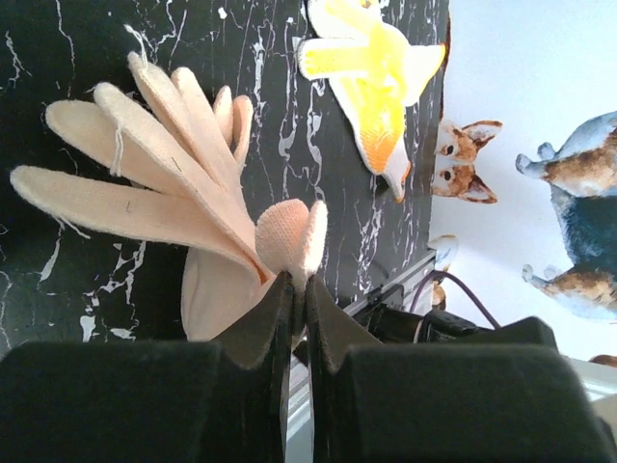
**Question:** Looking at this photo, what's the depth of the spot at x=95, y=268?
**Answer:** 186 millimetres

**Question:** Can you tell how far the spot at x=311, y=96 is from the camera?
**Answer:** 319 millimetres

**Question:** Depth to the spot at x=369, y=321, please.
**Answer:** 478 millimetres

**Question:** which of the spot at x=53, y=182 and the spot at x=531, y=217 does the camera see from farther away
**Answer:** the spot at x=531, y=217

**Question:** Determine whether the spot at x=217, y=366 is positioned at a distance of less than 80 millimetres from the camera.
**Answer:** yes

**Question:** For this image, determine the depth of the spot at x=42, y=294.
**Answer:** 167 millimetres

